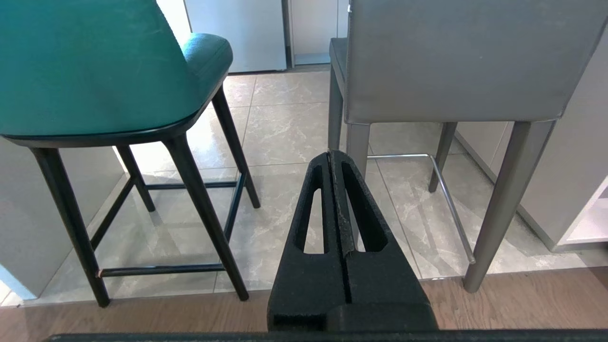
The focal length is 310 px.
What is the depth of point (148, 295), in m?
0.919
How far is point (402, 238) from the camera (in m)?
1.057
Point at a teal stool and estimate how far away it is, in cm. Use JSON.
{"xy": [94, 67], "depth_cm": 44.9}
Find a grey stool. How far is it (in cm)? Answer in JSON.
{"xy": [456, 57], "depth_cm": 49.3}
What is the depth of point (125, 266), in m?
1.003
